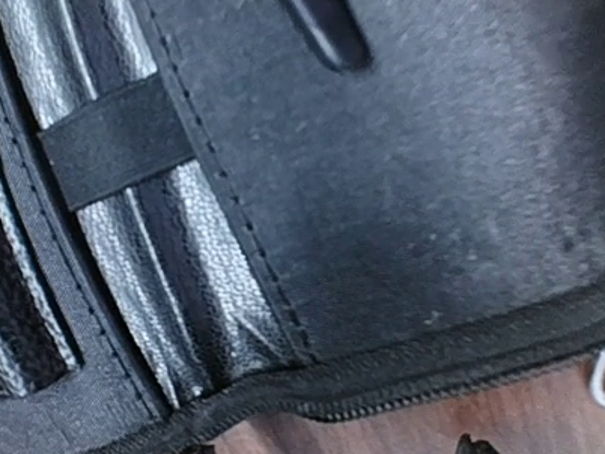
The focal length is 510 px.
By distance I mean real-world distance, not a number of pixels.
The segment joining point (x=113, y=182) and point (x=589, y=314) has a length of 8 centimeters.
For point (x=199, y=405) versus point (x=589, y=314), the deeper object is point (x=199, y=405).
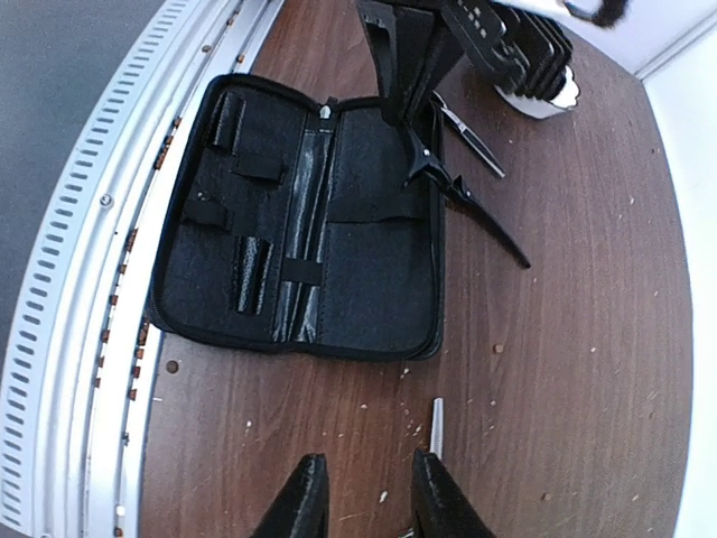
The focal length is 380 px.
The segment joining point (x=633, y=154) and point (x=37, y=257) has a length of 77 centimeters.
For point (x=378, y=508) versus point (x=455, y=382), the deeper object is point (x=455, y=382).
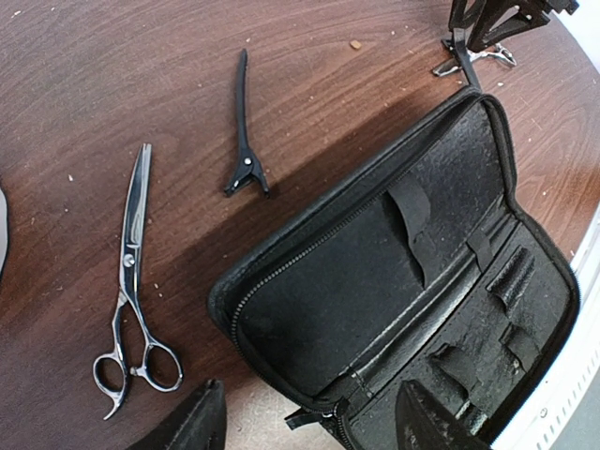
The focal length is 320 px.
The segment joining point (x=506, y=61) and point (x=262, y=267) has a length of 35 centimeters.
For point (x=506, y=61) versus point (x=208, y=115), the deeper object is point (x=506, y=61).
